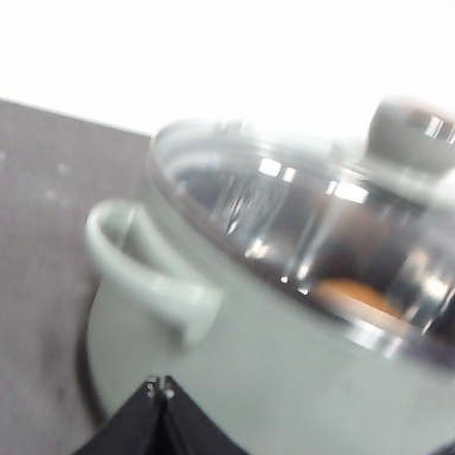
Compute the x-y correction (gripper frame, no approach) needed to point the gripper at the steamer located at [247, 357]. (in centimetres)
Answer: You'd move 3cm right and 3cm down.
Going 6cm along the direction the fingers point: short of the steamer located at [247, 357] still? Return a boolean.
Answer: true
